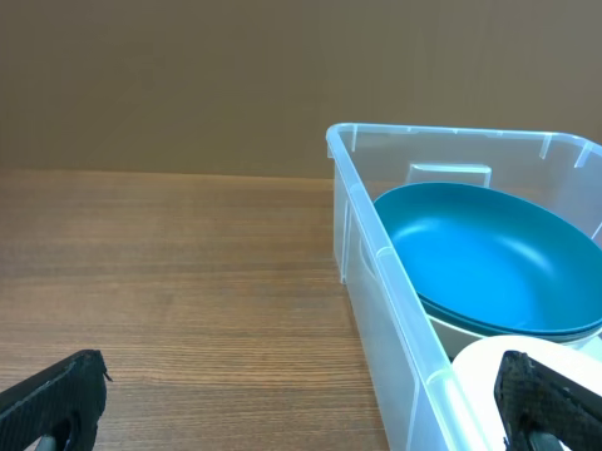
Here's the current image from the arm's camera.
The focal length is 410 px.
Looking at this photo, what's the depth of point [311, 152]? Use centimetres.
59.8

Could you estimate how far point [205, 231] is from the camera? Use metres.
0.470

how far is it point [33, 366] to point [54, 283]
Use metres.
0.100

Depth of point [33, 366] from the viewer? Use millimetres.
296

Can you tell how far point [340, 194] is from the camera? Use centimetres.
36.1

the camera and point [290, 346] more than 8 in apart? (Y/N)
Y

